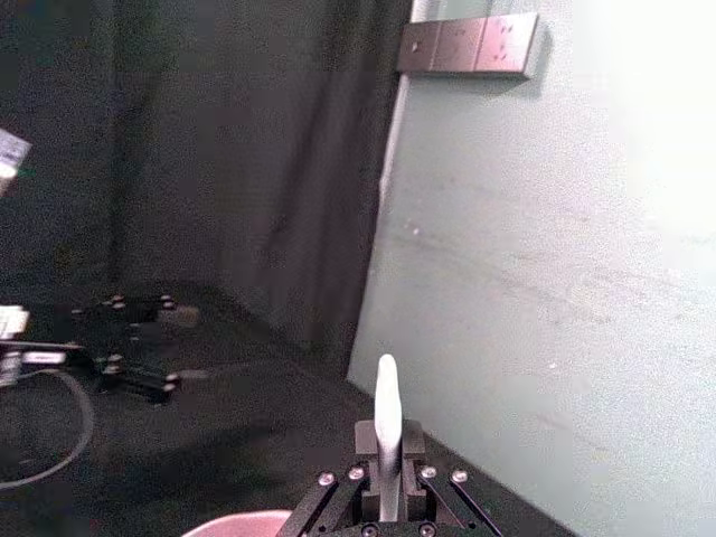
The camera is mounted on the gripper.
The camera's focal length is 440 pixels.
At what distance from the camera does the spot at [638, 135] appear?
58.7 cm
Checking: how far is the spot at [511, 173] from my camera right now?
71.0 cm
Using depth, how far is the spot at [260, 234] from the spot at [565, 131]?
52.5 cm
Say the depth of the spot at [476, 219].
76.4 cm
